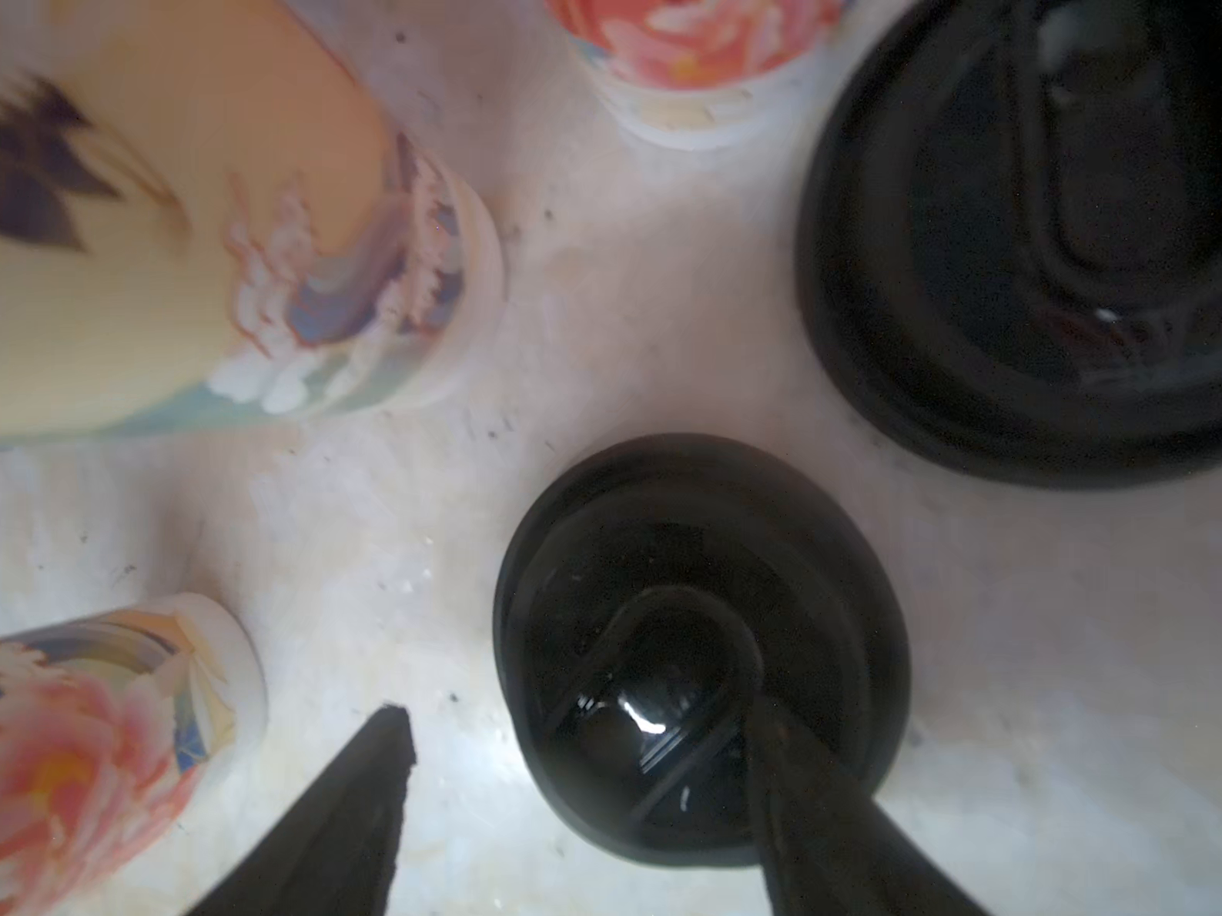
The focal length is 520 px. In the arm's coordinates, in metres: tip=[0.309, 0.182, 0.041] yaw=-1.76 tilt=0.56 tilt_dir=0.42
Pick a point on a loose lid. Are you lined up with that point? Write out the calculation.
Loose lid: at (627, 608)
Where the gripper would land: (593, 722)
Offset right in the picture: about 0.007 m
Offset up in the picture: about 0.023 m
Picture right, in the arm's axes = (cos(yaw), sin(yaw)) = (cos(-1.76), sin(-1.76)) = (-0.188, -0.982)
Picture up, in the arm's axes = (-sin(yaw), cos(yaw)) = (0.982, -0.188)
Move = offset right * picture right + offset up * picture up = 0.007 * (-0.188, -0.982) + 0.023 * (0.982, -0.188) = (0.021, -0.011) m
New position = tip + move = (0.309, 0.182) + (0.021, -0.011) = (0.330, 0.171) m
Length of the move = sqrt(0.021^2 + (-0.011)^2) = 0.024 m
Lined up (within 0.02 m)? 0.024 >= 0.02, so no
